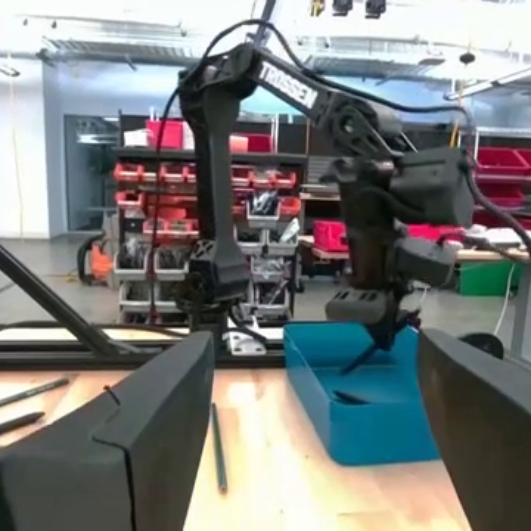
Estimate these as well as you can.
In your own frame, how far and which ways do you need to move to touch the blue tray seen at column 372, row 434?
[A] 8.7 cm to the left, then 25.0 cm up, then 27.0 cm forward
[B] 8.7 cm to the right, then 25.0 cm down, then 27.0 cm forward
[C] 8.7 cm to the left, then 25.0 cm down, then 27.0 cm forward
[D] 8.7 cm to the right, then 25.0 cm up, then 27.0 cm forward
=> [B] 8.7 cm to the right, then 25.0 cm down, then 27.0 cm forward
